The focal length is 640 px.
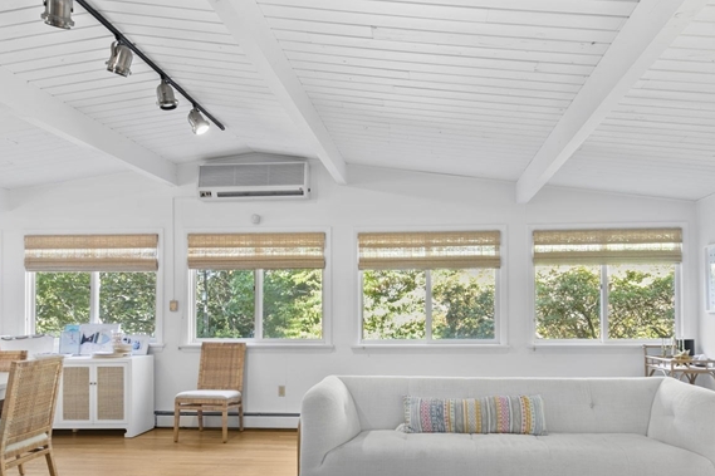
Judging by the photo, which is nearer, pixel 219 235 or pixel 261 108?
pixel 261 108

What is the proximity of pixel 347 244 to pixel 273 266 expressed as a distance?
0.77 m

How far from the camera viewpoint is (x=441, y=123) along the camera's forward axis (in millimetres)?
4645

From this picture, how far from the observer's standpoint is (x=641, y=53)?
2.72 m

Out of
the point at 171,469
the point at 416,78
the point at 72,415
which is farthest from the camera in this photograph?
the point at 72,415

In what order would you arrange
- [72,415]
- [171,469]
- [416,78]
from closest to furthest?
[416,78] → [171,469] → [72,415]

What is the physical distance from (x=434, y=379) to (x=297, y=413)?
256cm

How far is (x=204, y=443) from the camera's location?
5498mm

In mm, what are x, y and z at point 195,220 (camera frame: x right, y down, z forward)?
(-1616, -151, 6644)

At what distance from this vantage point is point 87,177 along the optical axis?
6.82m

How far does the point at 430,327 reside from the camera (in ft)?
20.5

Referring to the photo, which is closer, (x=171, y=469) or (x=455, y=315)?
(x=171, y=469)

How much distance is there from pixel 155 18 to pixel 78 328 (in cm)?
386

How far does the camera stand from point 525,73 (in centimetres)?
348

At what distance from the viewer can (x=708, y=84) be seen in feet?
10.7

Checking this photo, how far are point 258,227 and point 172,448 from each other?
2.30 meters

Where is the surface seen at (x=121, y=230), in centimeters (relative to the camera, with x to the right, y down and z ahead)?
(-238, -5, 673)

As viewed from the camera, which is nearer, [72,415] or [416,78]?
[416,78]

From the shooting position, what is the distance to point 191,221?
6.65 metres

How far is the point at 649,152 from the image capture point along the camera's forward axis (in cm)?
455

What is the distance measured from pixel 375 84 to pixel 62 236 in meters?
4.21

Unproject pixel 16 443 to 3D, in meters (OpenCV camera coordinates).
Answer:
(-1.92, 1.18, 3.66)

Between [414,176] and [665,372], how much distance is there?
2917 mm
